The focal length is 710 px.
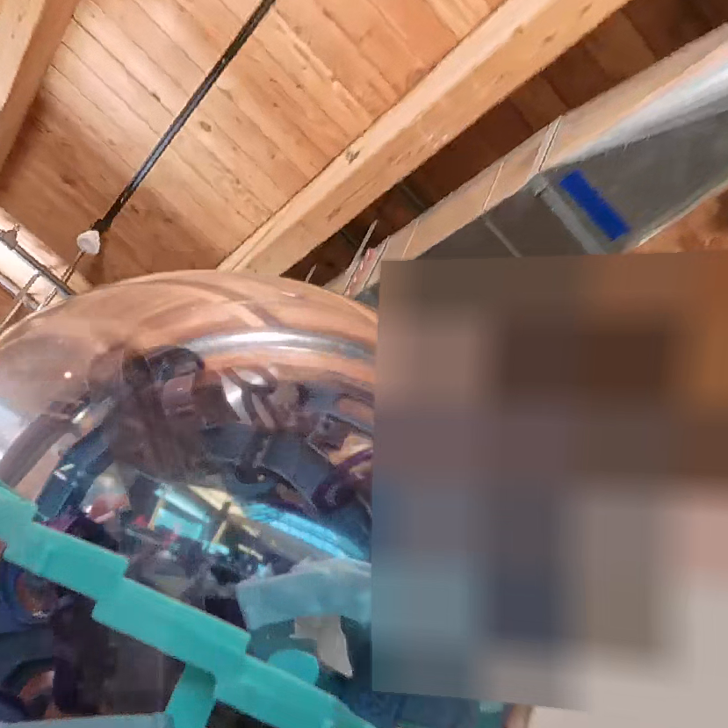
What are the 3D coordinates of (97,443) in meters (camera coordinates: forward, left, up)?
(0.123, 0.050, -0.015)

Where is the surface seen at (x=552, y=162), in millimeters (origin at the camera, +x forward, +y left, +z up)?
(1934, -405, 445)

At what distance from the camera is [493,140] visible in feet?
9.247

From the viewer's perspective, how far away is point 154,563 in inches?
4.34

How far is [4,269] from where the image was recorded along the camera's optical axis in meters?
4.100

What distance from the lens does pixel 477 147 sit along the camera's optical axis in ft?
9.321

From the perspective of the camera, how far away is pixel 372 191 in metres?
2.587

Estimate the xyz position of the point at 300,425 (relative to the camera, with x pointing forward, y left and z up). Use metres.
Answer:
(0.135, 0.013, -0.013)

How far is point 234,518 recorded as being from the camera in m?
0.119

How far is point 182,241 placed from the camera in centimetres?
354.0

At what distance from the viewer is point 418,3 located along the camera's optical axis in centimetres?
257.8

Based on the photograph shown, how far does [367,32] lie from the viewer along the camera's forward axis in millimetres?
2675
